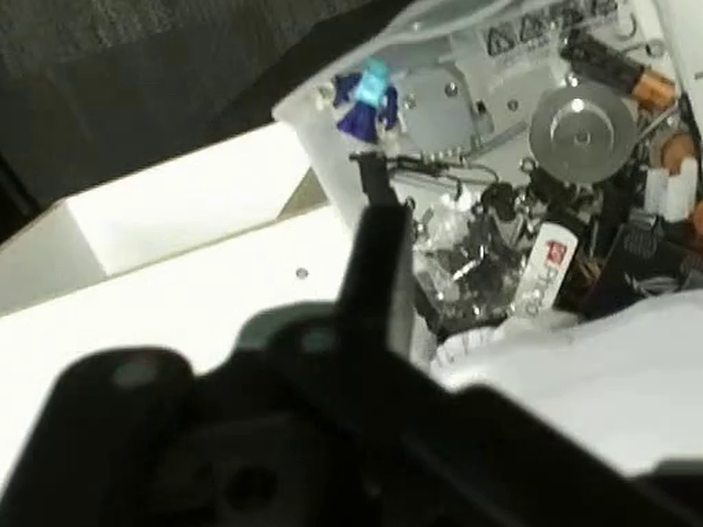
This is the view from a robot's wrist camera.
breadth of the grey disc at pixel column 582, row 121 ... 0.043 m
